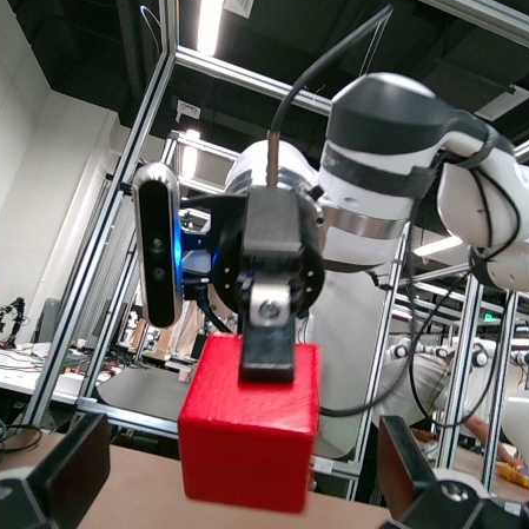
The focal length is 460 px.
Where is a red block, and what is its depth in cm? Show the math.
Location: (245, 431)
Opposite edges: (180, 413), (315, 431)
Span in pixels = √((315 - 180)² + (431 - 413)²) = 136 px
Actual span ≈ 4.5 cm
Depth = focal length · actual span / span in pixels = 460 · 4.5 / 136 = 15.2 cm
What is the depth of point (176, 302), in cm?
30.5
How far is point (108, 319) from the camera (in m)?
1.841
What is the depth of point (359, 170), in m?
0.415
